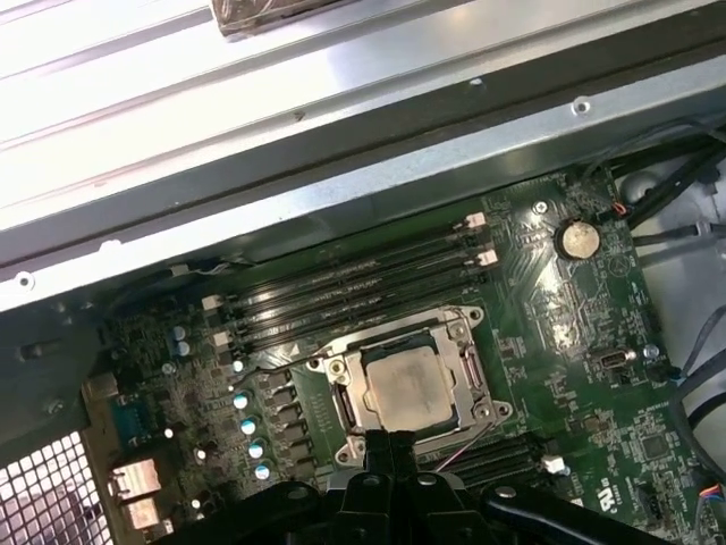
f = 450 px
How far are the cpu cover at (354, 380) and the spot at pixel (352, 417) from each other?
2.1 centimetres
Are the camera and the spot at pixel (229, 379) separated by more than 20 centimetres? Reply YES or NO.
YES
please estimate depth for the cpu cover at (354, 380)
24.7 centimetres
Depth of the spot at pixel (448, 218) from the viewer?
25.0 centimetres
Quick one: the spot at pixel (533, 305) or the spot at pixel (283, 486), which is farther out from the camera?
The spot at pixel (533, 305)
